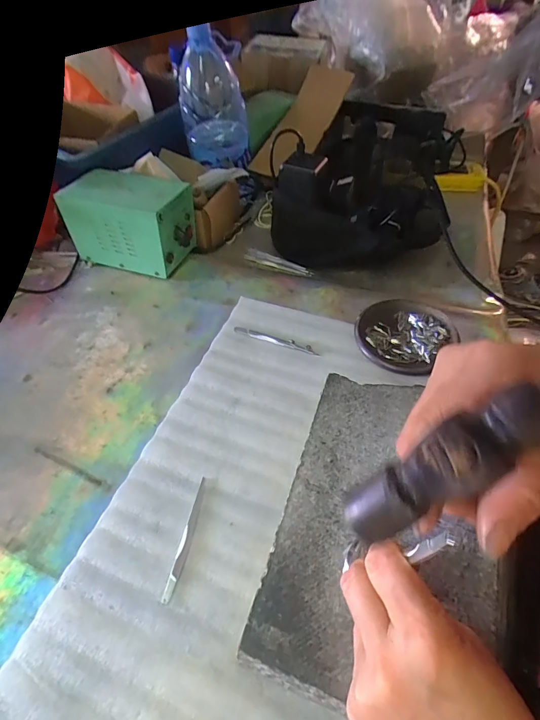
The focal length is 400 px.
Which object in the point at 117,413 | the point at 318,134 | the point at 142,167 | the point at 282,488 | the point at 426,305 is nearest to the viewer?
the point at 282,488

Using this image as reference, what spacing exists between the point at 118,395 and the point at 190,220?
284 mm

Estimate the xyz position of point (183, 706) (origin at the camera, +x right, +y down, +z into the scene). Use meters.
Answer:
(-0.060, 0.240, 0.273)

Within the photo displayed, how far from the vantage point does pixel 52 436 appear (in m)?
0.417

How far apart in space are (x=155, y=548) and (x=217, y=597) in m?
0.067

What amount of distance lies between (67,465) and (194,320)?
224mm

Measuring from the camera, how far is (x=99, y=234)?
55.5 centimetres

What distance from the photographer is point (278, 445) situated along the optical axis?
0.394 metres

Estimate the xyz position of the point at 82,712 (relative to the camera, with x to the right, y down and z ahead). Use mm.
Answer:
(-130, 244, 273)

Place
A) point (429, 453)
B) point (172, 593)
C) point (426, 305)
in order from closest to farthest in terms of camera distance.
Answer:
point (429, 453) → point (172, 593) → point (426, 305)

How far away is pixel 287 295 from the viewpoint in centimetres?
52.3

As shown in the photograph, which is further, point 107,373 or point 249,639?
point 107,373

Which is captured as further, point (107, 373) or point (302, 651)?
point (107, 373)

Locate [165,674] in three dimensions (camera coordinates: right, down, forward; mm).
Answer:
(-75, 226, 284)

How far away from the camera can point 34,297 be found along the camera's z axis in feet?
1.847

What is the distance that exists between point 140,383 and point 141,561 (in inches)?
7.62

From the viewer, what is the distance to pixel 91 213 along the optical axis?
53.9 centimetres

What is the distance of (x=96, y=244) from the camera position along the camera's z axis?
56.7 centimetres

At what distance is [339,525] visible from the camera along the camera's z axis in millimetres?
291

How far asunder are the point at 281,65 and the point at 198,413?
81.9 cm

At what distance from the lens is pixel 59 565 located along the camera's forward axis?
33.4cm

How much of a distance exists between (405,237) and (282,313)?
0.213 metres

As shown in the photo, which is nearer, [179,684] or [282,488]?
[179,684]
